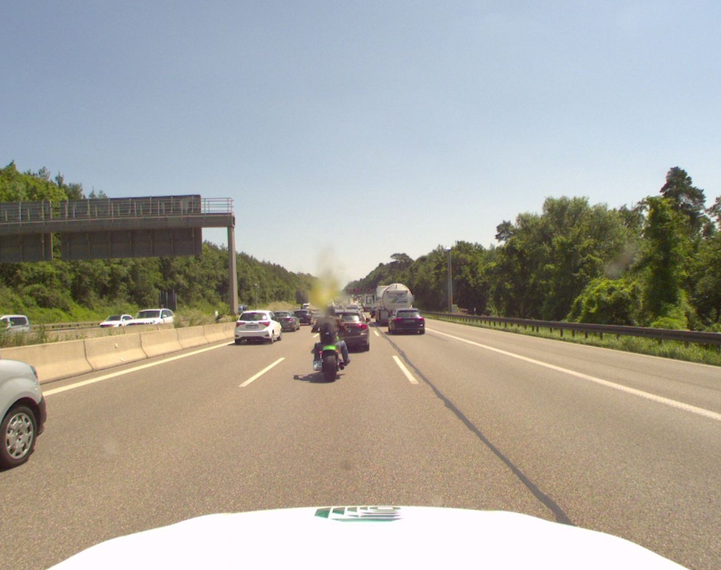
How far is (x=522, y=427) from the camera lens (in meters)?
6.57

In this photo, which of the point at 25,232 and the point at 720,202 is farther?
the point at 720,202

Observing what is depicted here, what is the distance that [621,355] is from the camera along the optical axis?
51.1ft

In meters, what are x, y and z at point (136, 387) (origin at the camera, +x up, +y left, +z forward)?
(-2.04, 4.50, 10.43)

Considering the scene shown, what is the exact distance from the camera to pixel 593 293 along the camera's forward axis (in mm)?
39390

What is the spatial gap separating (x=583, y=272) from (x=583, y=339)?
87.3ft

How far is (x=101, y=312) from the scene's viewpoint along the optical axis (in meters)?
67.6

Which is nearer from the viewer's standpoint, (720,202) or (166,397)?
(166,397)

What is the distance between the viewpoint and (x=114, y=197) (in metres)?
35.1

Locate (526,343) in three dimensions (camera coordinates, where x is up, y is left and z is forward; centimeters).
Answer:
(-233, -656, 2118)

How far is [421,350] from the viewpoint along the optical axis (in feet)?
61.0

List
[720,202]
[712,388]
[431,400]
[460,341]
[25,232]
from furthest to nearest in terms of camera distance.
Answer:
[720,202], [25,232], [460,341], [712,388], [431,400]

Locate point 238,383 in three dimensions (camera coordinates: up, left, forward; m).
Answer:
(-2.04, 2.57, 10.90)

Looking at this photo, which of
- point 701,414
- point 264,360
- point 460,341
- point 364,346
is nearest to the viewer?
point 701,414

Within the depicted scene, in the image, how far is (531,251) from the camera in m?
57.8

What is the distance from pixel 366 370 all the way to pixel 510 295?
55764mm

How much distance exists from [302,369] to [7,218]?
31.9 metres

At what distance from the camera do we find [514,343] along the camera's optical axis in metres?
21.3

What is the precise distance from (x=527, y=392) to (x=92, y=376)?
9.73 m

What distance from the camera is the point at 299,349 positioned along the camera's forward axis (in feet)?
64.3

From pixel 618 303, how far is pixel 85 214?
36539 mm

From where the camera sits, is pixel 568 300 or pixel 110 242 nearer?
pixel 110 242

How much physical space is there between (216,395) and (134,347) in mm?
8152
